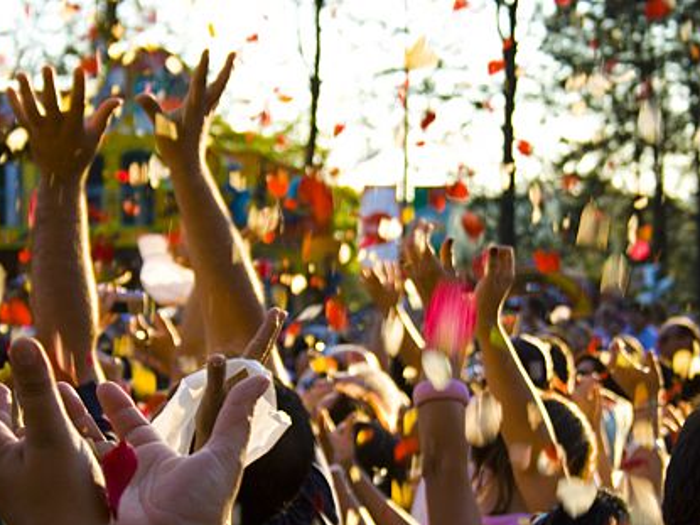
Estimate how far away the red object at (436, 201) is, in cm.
1578.1
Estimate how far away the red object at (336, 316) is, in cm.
1134.4
